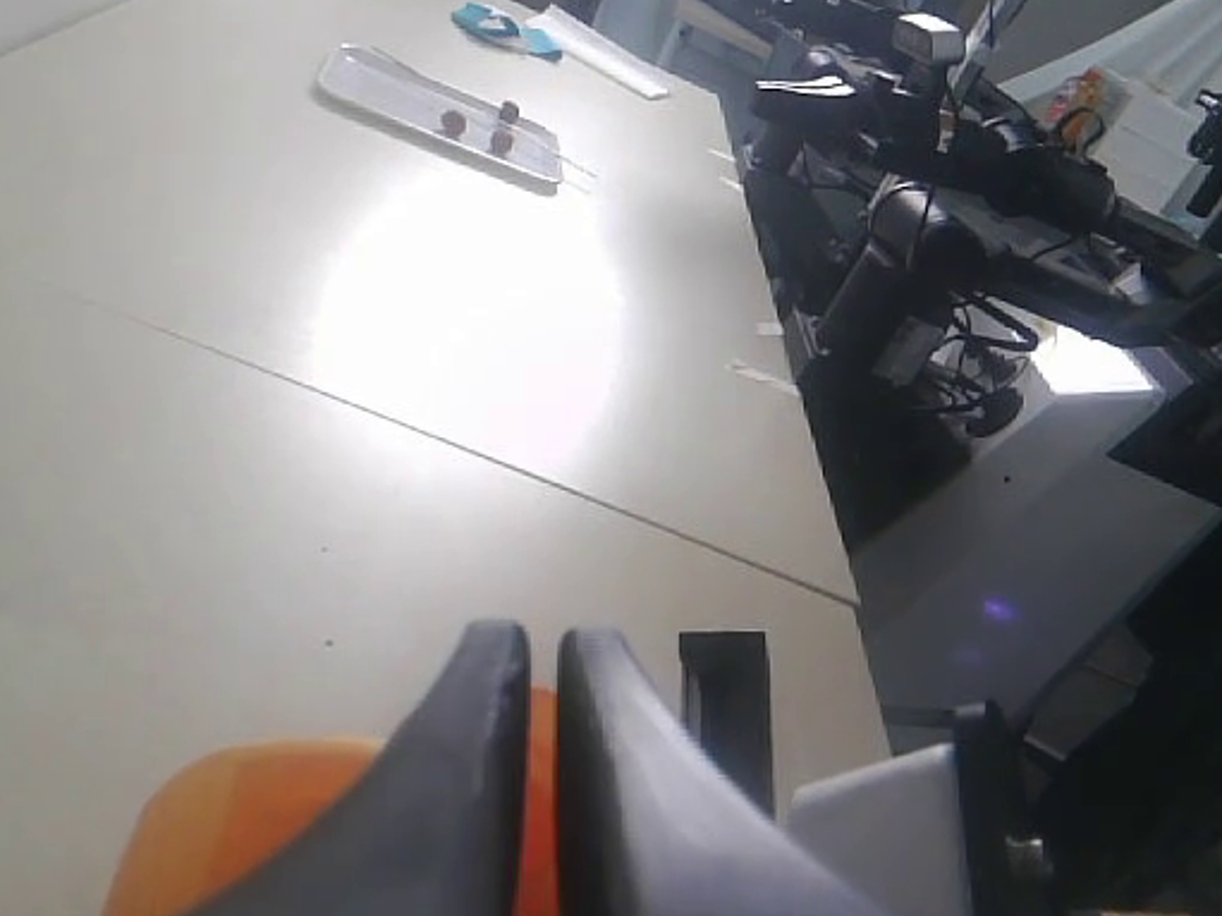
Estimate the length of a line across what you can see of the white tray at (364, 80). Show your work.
True span ≈ 29.3 cm
Opposite edges: (325, 60), (561, 166)
Span in the image = sqrt((561 - 325)^2 + (166 - 60)^2) = 259 px
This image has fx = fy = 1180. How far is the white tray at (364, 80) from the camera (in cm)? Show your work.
Depth = focal length * true span / span in the image = 1180 * 29.3 / 259 = 133.5 cm
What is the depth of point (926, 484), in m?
1.486
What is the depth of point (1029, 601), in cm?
153.3
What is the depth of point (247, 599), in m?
0.588
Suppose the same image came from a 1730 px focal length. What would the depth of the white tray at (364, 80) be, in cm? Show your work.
Depth = focal length * true span / span in the image = 1730 * 29.3 / 259 = 195.7 cm
